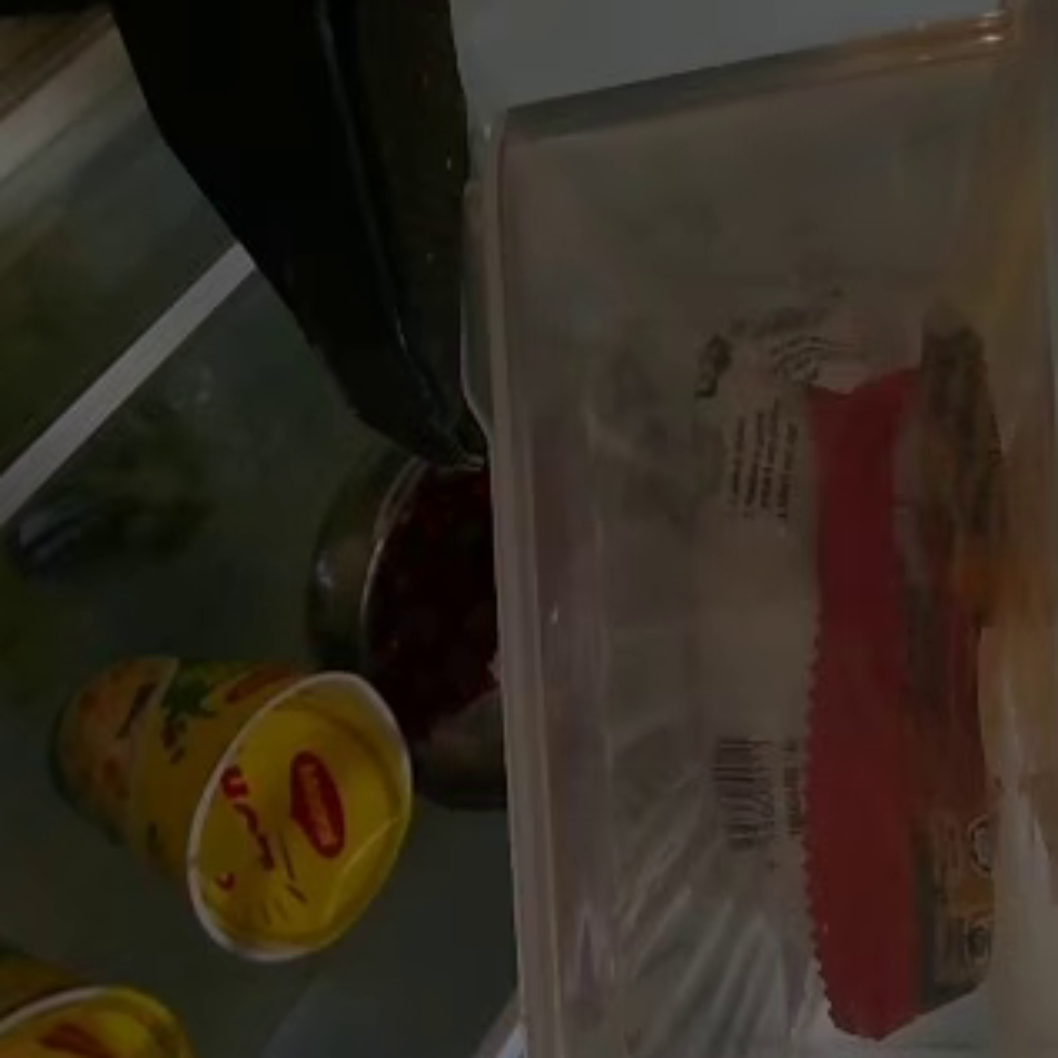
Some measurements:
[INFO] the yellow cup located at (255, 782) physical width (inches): 3
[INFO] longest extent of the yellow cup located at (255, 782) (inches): 5
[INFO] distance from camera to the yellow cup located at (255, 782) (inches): 18
